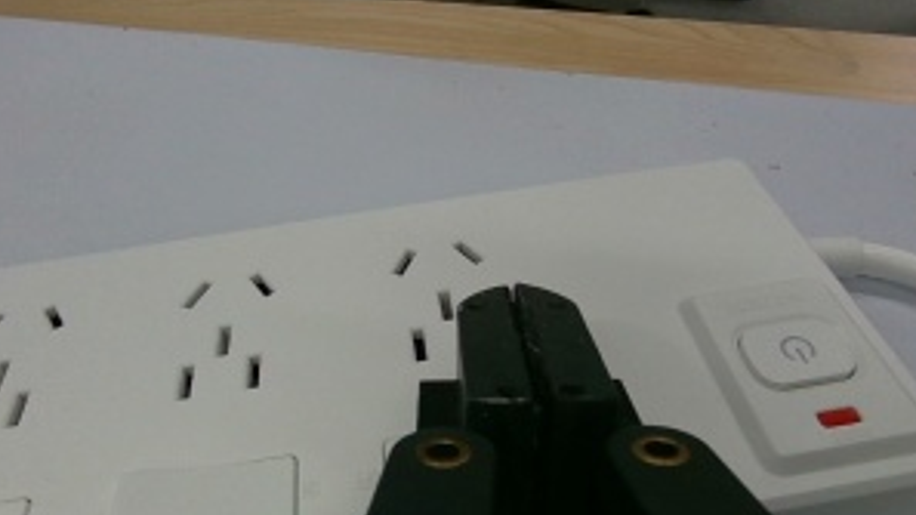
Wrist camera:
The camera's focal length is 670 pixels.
> Suppose this photo were printed on window glass so it reads correctly from indoors. Seen from outdoors, is the power button @ (794,350) to the left or right of the power strip?
1: right 2: left
2
> If a sideways scanning beam hits the power button @ (794,350) after the power strip, is it travelling toward the left or right?
1: left 2: right
2
